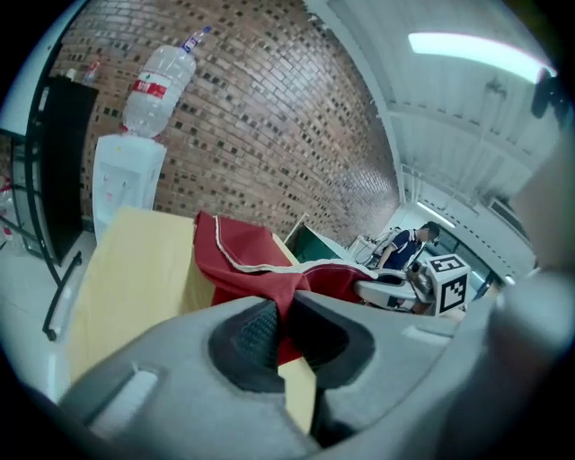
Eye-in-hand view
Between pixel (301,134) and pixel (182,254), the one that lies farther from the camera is pixel (301,134).
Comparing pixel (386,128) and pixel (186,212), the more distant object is pixel (386,128).
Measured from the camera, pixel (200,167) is 33 inches away.
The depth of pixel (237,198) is 45 inches.
